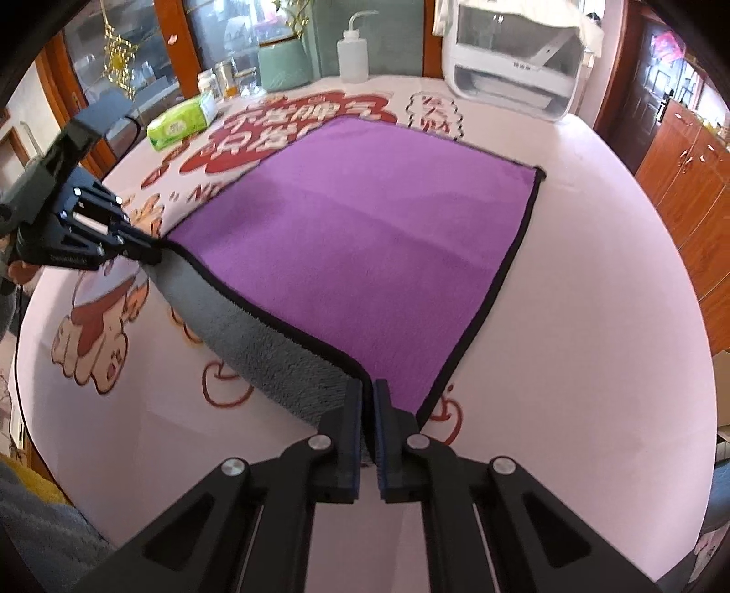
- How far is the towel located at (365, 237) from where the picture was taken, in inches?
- approximately 8.4 inches
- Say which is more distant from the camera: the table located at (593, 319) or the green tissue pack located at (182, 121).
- the green tissue pack
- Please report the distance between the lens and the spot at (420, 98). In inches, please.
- approximately 14.9 inches
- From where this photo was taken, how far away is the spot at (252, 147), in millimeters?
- approximately 318 millimeters
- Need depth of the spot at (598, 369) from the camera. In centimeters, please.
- approximately 15.5 centimeters
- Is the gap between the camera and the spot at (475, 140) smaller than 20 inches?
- yes
